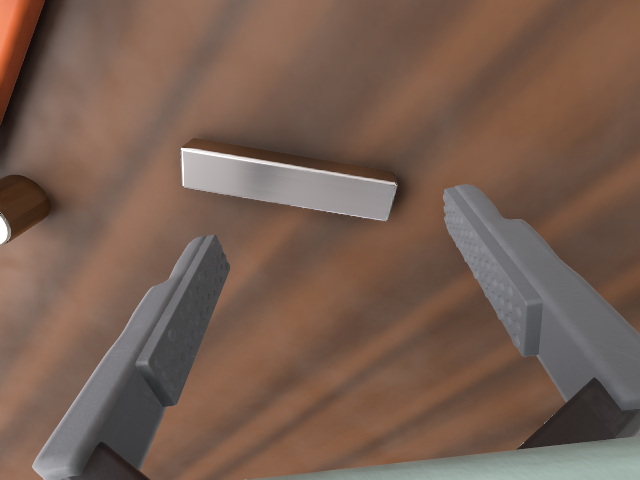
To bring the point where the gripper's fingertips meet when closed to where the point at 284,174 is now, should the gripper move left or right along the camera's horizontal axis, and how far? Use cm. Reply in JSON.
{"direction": "left", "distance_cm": 1.9}

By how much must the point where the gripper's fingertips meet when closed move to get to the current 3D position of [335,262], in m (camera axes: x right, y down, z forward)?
(0.005, 0.016, 0.069)

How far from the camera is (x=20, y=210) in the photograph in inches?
6.98

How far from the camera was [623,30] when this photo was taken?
14.2cm

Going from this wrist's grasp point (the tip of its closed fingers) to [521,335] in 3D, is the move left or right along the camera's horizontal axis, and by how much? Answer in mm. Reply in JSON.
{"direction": "right", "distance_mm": 39}

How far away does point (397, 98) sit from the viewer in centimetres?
15.9

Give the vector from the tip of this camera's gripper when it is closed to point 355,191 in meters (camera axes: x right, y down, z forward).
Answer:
(0.012, -0.018, 0.030)

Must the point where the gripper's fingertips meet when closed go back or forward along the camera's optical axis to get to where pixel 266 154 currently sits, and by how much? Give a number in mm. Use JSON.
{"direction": "forward", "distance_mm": 33}

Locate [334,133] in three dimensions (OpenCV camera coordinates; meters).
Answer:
(0.007, -0.048, 0.169)

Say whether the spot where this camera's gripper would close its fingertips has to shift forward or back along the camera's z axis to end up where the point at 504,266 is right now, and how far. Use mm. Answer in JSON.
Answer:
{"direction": "back", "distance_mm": 50}

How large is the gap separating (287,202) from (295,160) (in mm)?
19

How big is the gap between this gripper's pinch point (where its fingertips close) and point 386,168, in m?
0.058

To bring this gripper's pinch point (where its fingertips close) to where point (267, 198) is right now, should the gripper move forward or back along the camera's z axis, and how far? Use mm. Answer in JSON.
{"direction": "forward", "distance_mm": 34}

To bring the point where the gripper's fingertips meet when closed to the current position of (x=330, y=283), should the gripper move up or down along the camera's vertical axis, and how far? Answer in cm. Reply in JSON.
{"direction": "down", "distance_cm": 2.8}

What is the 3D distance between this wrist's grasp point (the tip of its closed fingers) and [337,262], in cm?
7.1

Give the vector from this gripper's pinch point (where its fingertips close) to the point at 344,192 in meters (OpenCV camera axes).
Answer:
(0.007, -0.018, 0.031)

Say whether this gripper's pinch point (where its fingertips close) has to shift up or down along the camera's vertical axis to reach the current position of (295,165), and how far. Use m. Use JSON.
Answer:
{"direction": "up", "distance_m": 0.029}

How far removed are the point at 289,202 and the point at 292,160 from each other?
0.061ft

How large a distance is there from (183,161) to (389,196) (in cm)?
9.1

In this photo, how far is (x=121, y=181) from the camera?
7.36 inches
